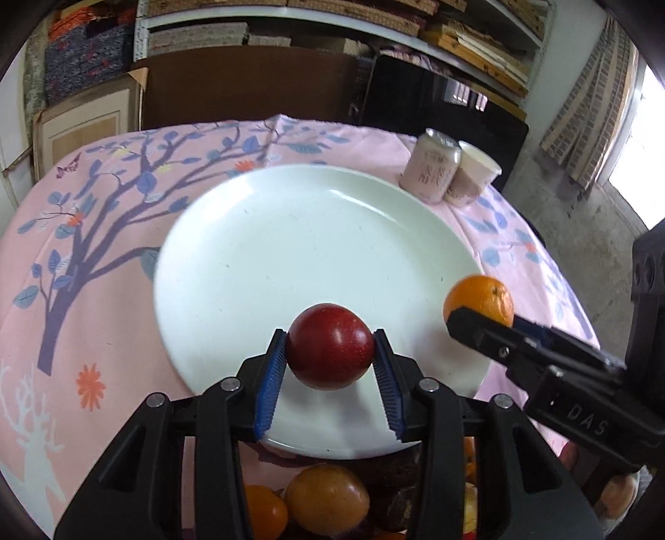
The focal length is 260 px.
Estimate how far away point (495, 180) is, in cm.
116.3
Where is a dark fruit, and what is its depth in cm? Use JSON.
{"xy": [328, 344], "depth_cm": 10.2}
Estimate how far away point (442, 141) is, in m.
0.271
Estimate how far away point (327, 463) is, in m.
0.108
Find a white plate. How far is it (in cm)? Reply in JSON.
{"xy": [278, 241], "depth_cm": 21.5}
